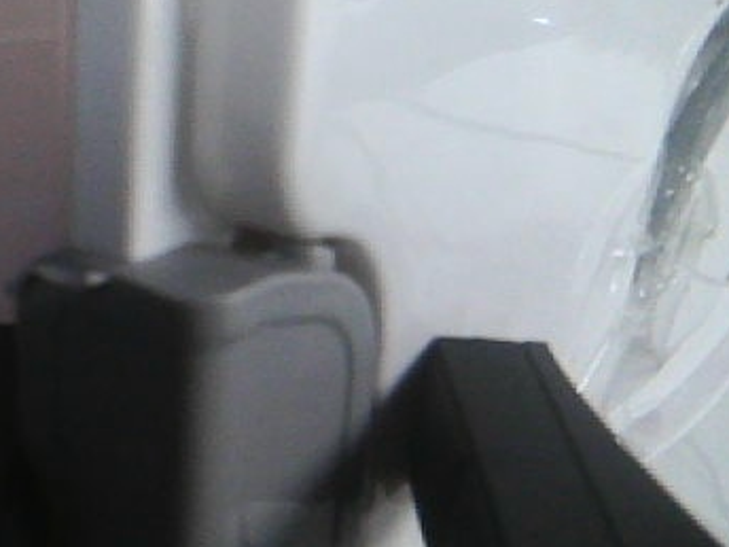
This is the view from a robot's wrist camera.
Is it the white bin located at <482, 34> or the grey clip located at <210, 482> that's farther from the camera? white bin
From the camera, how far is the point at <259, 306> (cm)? 8.8
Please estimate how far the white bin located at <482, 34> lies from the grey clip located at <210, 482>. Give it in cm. 5.6
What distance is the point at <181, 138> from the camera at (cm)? 9.4
